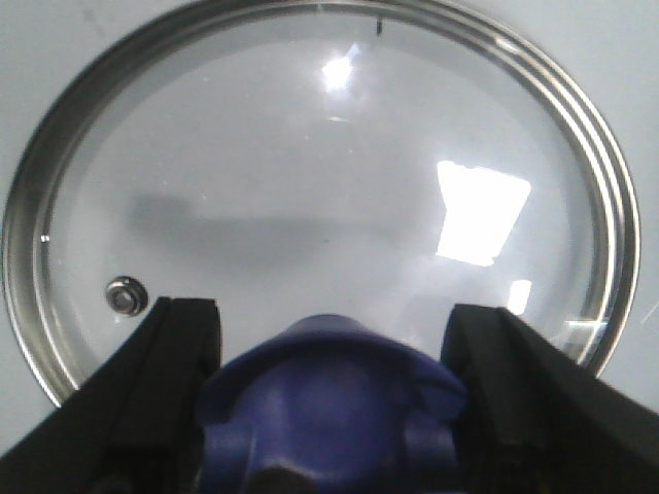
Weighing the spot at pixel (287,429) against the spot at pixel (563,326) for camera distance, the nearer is the spot at pixel (287,429).
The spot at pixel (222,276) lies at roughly 16 cm from the camera.
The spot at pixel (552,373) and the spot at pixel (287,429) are 5 cm apart.
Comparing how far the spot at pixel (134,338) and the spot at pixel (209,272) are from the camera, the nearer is the spot at pixel (134,338).
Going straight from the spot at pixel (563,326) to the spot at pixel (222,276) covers 11 cm.
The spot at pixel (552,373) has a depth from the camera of 8 cm.
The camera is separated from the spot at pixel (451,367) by 10 cm.
